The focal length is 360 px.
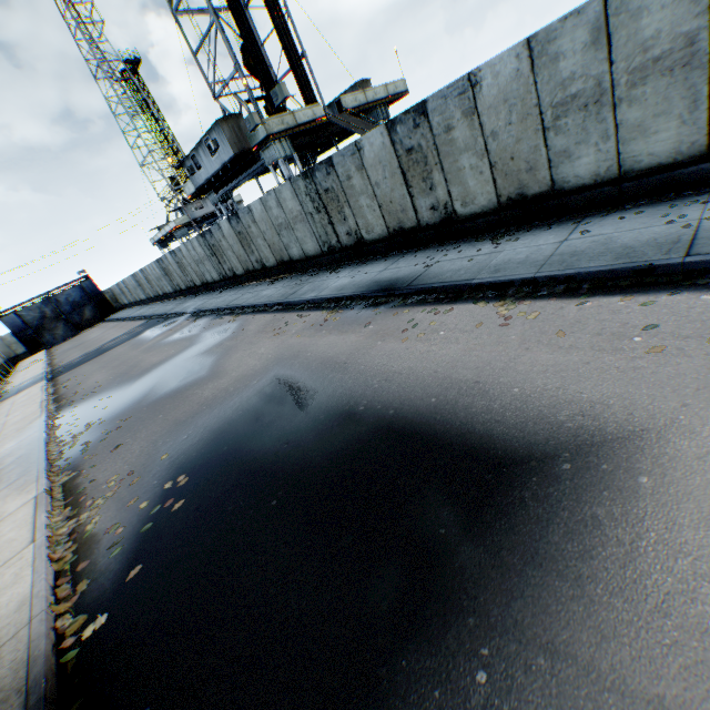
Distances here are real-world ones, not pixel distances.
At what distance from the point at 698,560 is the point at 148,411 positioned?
9.87m

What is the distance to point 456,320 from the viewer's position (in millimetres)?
6234

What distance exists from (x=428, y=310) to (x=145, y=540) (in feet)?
19.3

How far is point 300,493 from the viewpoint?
162 inches

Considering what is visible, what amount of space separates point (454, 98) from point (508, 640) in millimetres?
9570

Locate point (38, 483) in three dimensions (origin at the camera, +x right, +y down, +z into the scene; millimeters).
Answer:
(-6399, 2589, 7172)

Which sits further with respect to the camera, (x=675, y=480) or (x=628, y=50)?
(x=628, y=50)

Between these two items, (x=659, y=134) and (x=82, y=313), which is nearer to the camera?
(x=659, y=134)

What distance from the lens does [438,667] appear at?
2.25 meters

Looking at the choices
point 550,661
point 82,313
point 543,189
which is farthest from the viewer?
point 82,313

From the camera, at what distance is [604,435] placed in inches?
124

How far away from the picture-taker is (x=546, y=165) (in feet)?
24.8

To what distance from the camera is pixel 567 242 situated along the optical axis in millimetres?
6637

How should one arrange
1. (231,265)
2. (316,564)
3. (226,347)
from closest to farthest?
(316,564) → (226,347) → (231,265)

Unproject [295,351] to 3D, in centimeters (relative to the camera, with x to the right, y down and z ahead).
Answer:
(-137, -9, 820)

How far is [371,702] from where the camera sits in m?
2.23

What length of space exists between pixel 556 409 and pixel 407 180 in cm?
832

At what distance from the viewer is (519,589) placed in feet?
7.96

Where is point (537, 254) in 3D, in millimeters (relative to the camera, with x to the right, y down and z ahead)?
(3456, -1901, 6723)

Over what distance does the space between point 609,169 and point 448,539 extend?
7.72 meters

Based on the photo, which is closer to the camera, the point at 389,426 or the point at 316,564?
the point at 316,564

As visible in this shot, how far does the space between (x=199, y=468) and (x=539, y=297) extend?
6018mm

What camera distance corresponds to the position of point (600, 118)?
21.5ft
